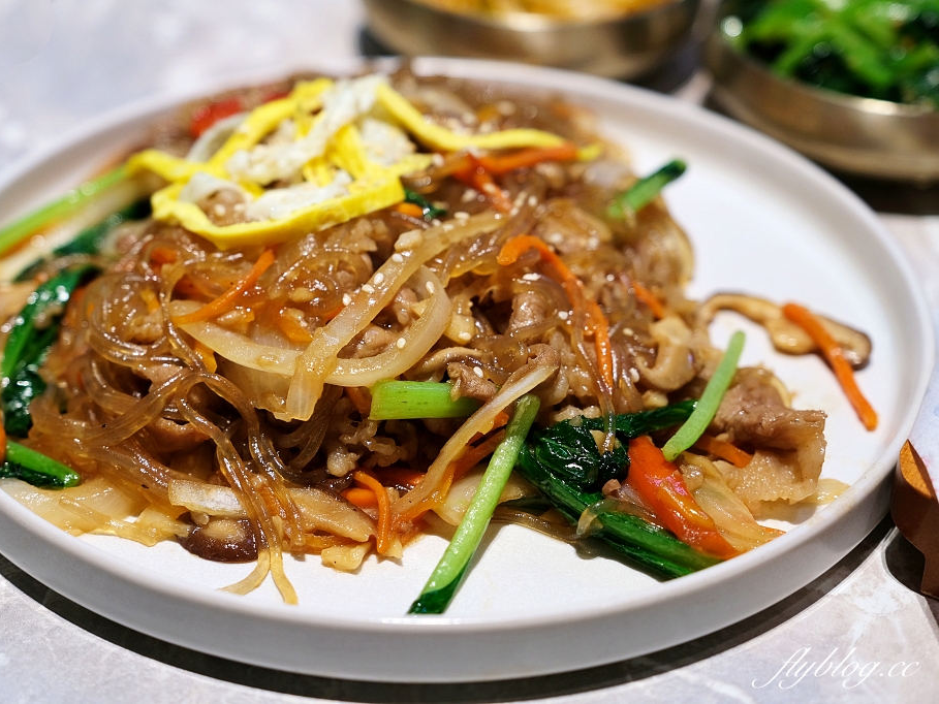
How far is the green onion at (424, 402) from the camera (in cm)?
38.6
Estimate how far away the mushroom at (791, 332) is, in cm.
43.6
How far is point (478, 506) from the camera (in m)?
0.368
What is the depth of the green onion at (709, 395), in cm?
39.3
